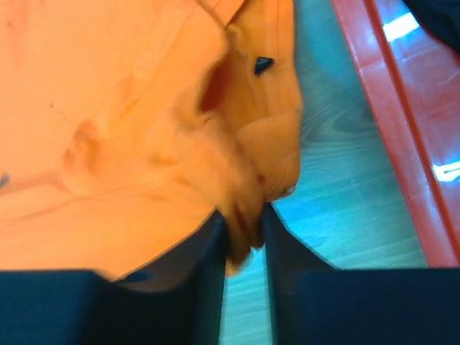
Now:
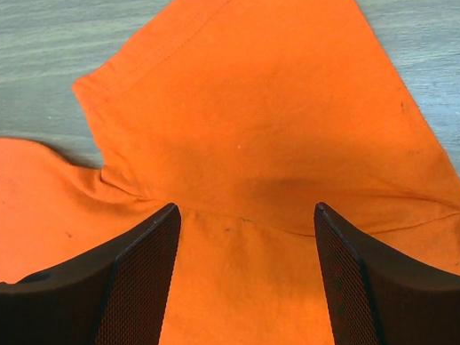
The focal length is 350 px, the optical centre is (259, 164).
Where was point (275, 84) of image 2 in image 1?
out of view
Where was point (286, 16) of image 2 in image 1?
out of view
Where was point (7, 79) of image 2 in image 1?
out of view
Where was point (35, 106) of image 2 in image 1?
out of view
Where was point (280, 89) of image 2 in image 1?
out of view
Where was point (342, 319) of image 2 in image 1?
on the gripper
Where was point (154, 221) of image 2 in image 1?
on the gripper
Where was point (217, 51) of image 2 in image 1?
out of view
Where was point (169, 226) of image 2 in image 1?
on the gripper
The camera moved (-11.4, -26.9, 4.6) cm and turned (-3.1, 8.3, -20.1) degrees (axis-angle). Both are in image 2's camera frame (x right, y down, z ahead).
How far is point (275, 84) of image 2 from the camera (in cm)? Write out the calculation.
Match in image 1: out of view, so can't triangulate
Depth by eye ≈ 18.7 cm
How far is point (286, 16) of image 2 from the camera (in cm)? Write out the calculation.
Match in image 1: out of view, so can't triangulate
Depth by eye ≈ 18.0 cm
